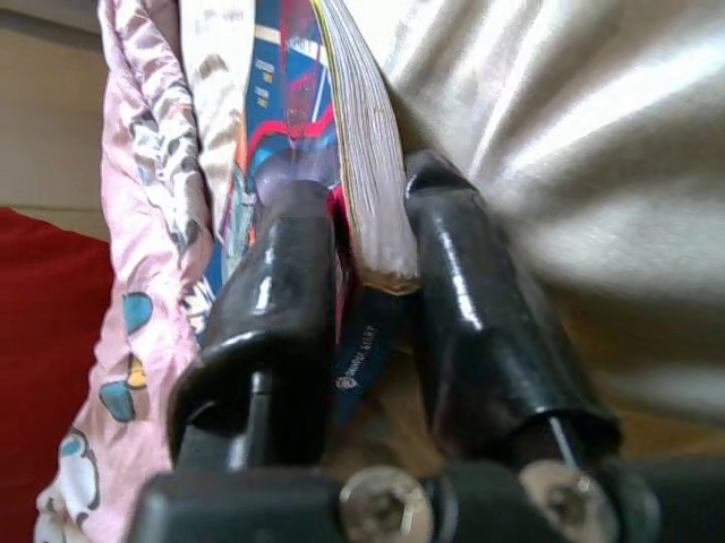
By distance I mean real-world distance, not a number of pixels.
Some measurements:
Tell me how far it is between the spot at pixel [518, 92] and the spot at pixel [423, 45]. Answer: 1.3 inches
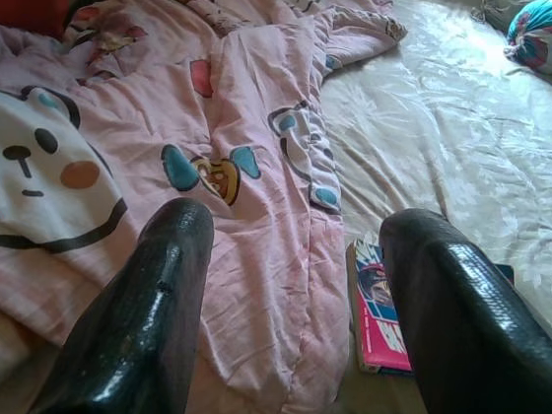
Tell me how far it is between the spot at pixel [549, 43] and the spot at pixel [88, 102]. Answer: 44.3 inches
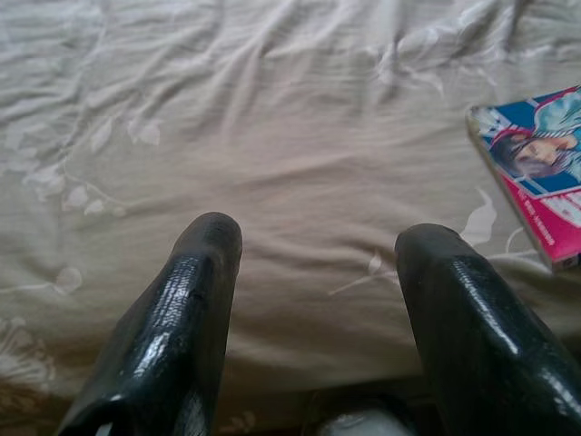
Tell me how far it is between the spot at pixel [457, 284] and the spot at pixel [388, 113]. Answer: 11.8 inches
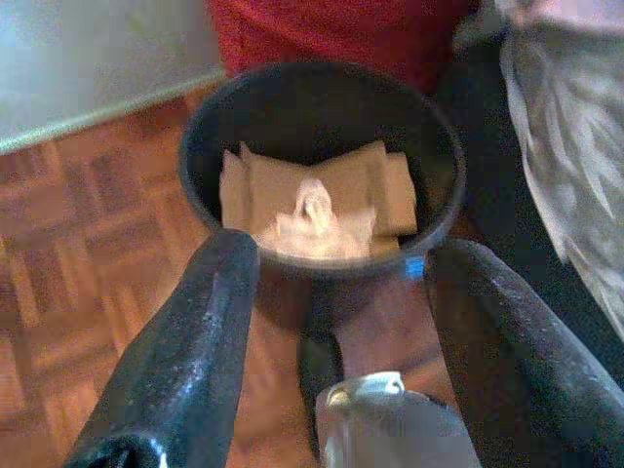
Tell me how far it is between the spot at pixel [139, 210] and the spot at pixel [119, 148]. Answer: 5.4 inches
